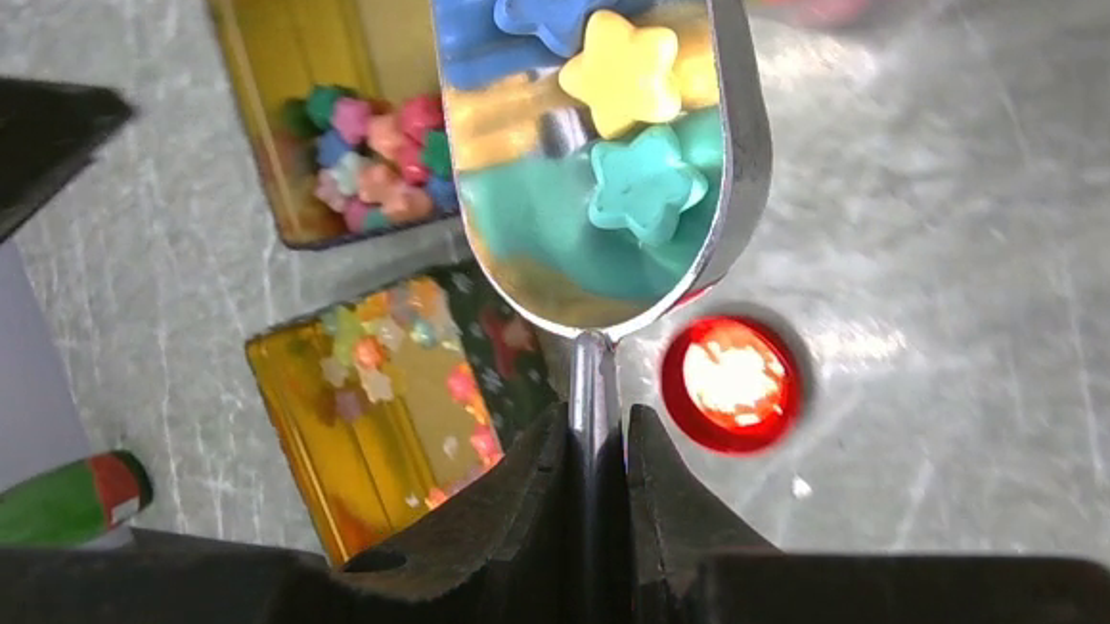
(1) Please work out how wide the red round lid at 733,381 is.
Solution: 65 millimetres.
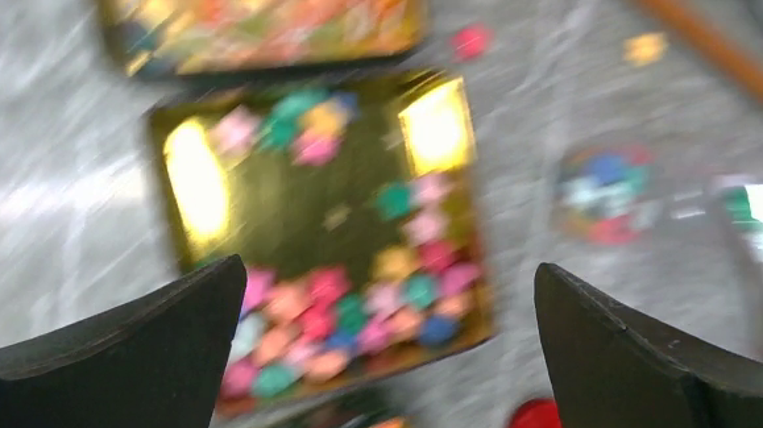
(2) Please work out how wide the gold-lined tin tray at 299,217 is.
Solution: 187 millimetres.
